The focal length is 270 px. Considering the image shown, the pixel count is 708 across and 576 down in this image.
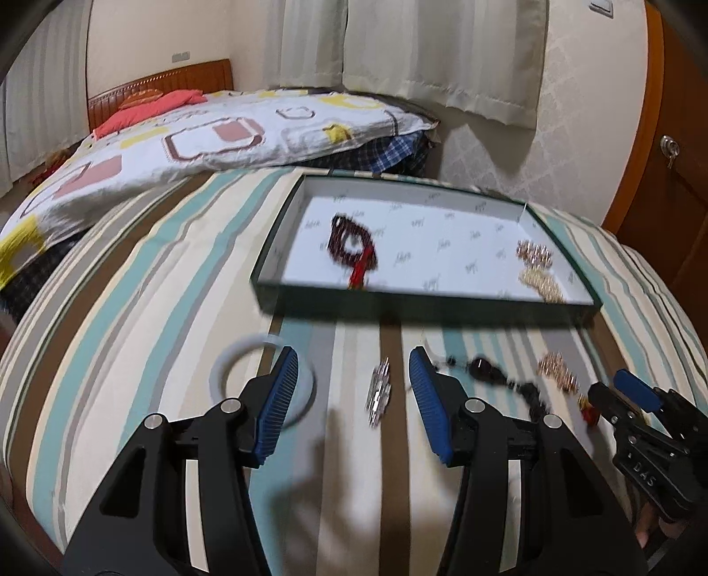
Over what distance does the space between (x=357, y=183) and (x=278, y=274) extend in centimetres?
17.5

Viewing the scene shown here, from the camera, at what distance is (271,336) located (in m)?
0.186

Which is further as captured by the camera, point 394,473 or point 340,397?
point 340,397

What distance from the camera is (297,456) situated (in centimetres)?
13.1

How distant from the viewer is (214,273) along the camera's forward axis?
23.3 centimetres

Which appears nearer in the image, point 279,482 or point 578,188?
point 279,482

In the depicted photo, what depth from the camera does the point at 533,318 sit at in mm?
201

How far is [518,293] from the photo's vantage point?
24.3 cm

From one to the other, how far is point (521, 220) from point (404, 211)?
0.626 feet

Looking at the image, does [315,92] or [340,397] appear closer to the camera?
[340,397]

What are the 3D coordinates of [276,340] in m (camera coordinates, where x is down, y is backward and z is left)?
(0.038, -0.186, 0.055)

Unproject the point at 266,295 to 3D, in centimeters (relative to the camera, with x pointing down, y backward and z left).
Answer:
(0.7, -18.9, 6.3)

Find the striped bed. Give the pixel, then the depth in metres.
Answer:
(132,332), 0.174 metres

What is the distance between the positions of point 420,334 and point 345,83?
126.3 centimetres

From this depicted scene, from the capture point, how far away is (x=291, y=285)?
0.181 metres

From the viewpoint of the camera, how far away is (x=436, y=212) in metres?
0.346

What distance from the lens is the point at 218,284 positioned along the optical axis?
224 millimetres

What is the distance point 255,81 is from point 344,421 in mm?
2454
